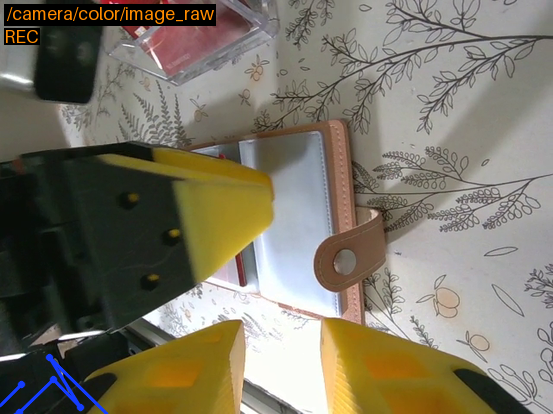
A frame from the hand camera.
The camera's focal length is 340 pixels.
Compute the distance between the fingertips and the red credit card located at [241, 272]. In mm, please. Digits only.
124
